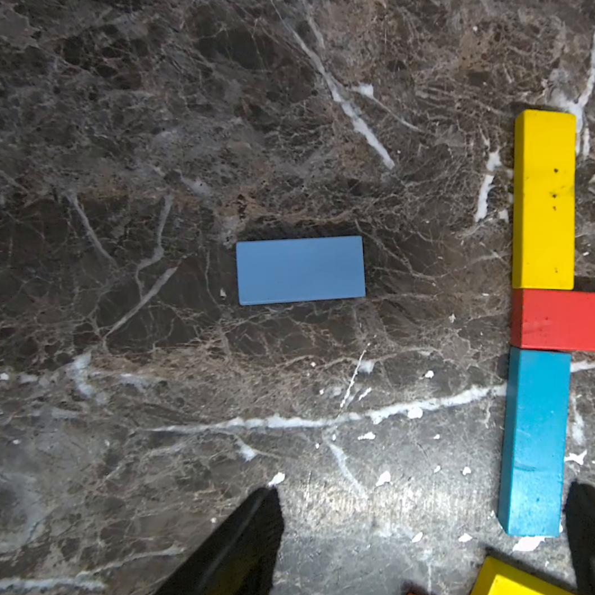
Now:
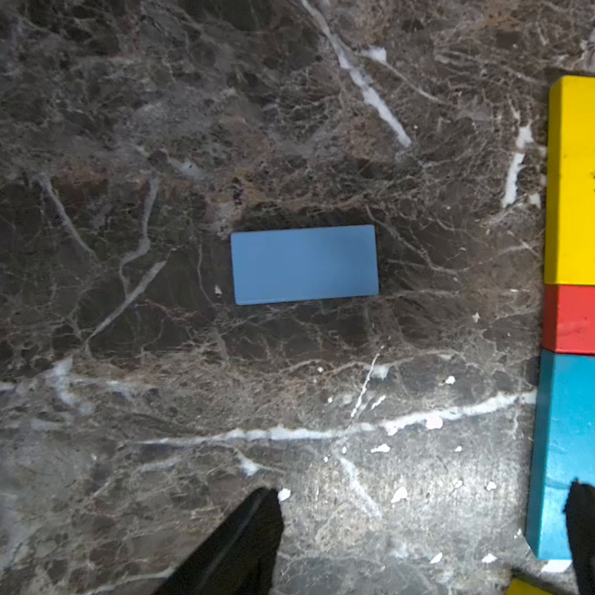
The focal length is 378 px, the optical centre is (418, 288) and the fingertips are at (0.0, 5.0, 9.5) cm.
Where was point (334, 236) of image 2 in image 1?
[326, 245]
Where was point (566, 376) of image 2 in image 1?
[531, 370]
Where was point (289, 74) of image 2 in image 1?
[289, 106]
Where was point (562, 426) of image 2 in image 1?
[528, 414]
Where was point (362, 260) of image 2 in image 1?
[351, 267]
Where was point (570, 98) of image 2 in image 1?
[531, 128]
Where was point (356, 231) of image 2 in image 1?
[345, 242]
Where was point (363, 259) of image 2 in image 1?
[352, 266]
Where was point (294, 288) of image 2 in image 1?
[291, 290]
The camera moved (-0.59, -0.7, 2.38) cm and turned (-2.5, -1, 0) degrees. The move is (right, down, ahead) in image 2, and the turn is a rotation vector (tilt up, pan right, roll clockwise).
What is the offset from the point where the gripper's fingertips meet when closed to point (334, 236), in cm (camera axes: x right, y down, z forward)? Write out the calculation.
Match in image 1: (326, 245)
Lens distortion: small
Corrected for the turn = (326, 245) rotated by (2.5, 1, 0) degrees = (332, 228)
Disparity in y = 228 - 236 = -8 px, too small to triangulate
Depth ≈ 16.3 cm
Right of the camera = (x - centre x) · depth / focal length = (334 - 418) · 16.3 / 378 = -3.6 cm
Down from the camera = (y - centre y) · depth / focal length = (236 - 288) · 16.3 / 378 = -2.2 cm
Offset = (right, down, depth) - fingertips = (-3.6, -2.2, 16.3) - (0.0, 5.0, 9.5) = (-3.6, -7.2, 6.8) cm
Between the fingers? no
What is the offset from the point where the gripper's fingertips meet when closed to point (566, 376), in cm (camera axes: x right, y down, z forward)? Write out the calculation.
Match in image 1: (531, 370)
Lens distortion: small
Corrected for the turn = (531, 370) rotated by (2.5, 1, 0) degrees = (537, 353)
Disparity in x = 537 - 566 = -29 px
Pixels from centre = 537 - 418 = 119 px
Depth = (focal length · move right - pixels from centre · move ahead) / disparity = (378 · (-0.59) - 119 · 2.38) / (-29) = (-223.02 - 283.22) / (-29) = -506.24 / (-29) = 17.5 cm
Right of the camera ≈ 6.8 cm
Down from the camera ≈ 3.8 cm
Offset = (right, down, depth) - fingertips = (6.8, 3.8, 17.5) - (0.0, 5.0, 9.5) = (6.8, -1.2, 8.0) cm
Between the fingers? no
